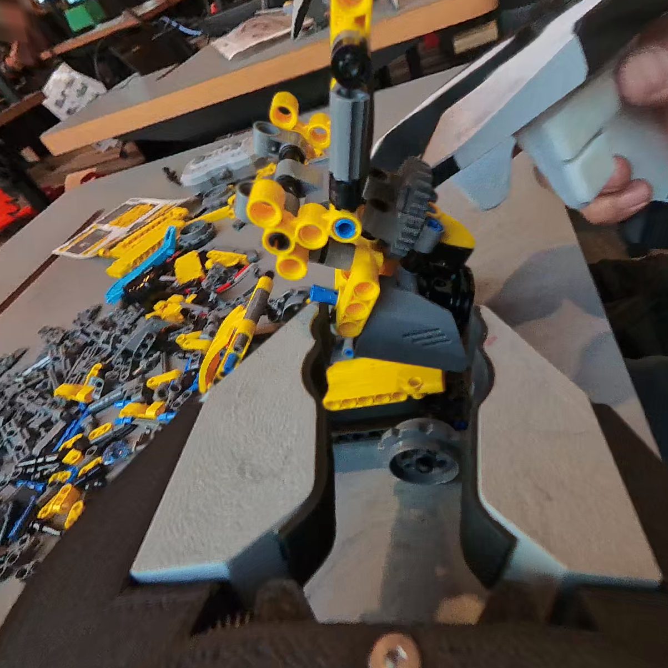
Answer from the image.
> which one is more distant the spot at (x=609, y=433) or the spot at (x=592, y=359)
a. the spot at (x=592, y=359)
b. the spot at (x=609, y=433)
a
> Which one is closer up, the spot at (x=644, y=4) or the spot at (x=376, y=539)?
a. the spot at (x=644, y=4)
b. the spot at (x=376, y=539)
a
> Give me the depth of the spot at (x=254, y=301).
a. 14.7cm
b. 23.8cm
b
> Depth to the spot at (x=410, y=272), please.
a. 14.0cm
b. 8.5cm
a
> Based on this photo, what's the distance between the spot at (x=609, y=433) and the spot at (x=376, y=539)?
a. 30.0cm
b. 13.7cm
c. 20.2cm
b
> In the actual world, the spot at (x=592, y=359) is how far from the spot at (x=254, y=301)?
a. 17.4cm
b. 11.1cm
a
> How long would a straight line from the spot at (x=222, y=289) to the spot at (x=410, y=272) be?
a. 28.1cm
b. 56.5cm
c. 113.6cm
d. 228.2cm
a
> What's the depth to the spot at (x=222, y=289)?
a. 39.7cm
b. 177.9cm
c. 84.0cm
a
